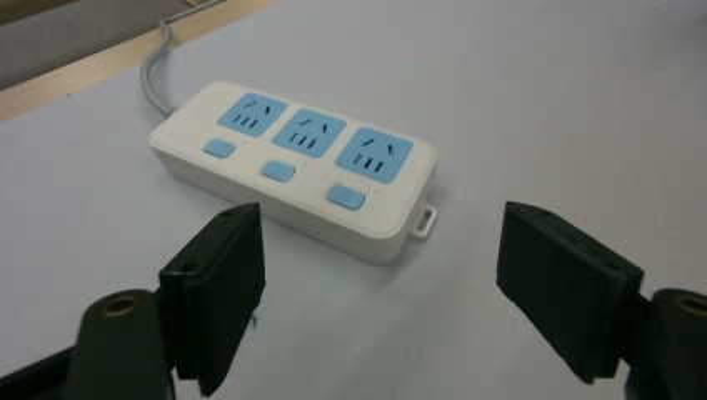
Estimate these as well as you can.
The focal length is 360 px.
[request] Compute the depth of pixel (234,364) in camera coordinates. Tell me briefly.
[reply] Looks like 164 mm.
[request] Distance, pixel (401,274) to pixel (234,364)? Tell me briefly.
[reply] ~91 mm
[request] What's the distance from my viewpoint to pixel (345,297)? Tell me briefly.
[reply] 182 mm, roughly.
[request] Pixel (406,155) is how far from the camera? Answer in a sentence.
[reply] The camera is 199 mm from pixel (406,155).
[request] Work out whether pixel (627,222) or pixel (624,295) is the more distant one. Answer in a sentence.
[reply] That would be pixel (627,222).
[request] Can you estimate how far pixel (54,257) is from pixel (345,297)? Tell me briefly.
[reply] Straight line: 170 mm.
